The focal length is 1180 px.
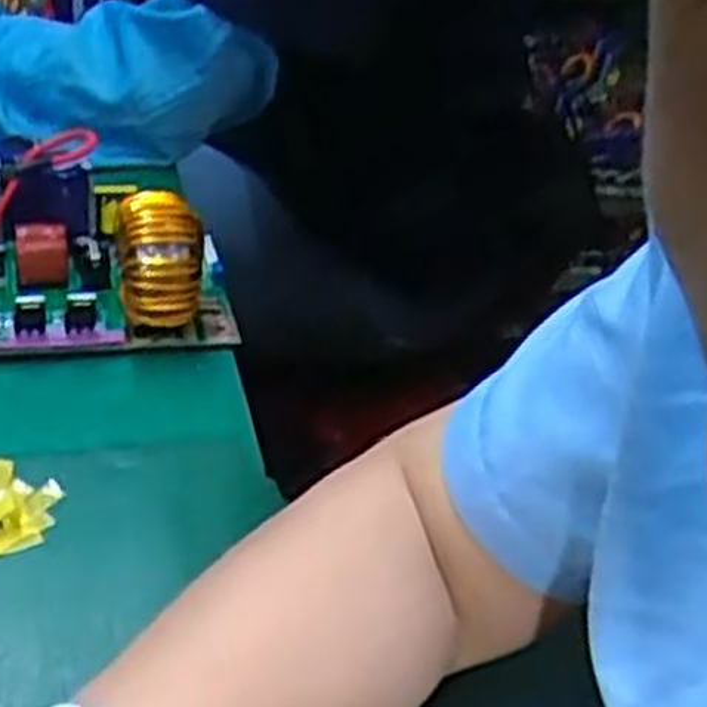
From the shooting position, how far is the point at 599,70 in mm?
1865

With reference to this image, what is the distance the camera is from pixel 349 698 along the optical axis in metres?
0.384

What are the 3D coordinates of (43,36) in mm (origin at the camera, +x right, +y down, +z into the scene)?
(-195, -200, 727)

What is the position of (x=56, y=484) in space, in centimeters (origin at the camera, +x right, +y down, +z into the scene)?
(-12.4, 5.5, 49.2)

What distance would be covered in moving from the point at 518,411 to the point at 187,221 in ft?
0.745

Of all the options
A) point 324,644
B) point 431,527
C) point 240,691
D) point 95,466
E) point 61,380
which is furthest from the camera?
point 61,380

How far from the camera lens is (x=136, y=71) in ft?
2.307

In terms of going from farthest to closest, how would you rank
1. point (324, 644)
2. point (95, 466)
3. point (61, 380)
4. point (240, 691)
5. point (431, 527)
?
1. point (61, 380)
2. point (95, 466)
3. point (431, 527)
4. point (324, 644)
5. point (240, 691)

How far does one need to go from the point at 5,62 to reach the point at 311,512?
1.370 feet

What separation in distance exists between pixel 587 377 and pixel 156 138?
0.423 metres

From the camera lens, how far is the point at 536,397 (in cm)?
39.7

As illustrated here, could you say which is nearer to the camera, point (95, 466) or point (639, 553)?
point (639, 553)

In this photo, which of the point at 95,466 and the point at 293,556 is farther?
the point at 95,466

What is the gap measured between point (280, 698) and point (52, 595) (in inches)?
5.15

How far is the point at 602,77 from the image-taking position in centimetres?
187.4

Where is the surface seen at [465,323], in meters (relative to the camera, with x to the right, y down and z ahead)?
(0.097, -0.027, 1.034)

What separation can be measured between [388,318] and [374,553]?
610 millimetres

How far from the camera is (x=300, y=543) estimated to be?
1.336 ft

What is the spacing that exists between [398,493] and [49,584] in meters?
0.140

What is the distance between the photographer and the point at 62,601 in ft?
1.460

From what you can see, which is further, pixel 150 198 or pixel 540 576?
pixel 150 198

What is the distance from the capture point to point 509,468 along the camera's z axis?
395mm

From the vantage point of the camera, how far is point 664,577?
353 mm
